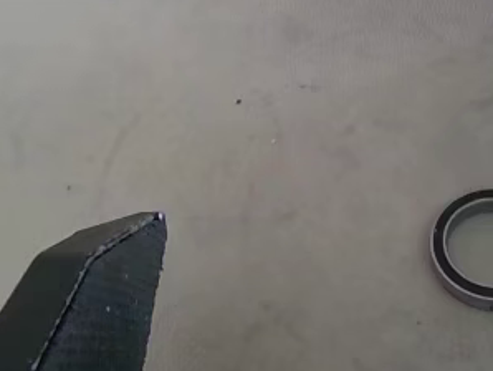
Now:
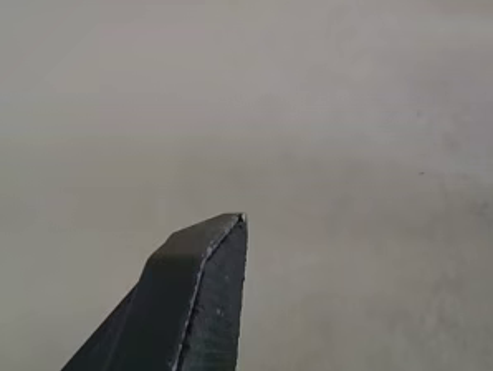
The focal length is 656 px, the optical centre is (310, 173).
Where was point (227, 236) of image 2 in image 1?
on the gripper
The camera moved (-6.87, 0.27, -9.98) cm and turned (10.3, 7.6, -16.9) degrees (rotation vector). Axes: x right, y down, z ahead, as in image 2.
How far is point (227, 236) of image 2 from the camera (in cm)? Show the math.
In image 1: it moves with the camera, so can't triangulate
Depth by eye ~ 9.4 cm
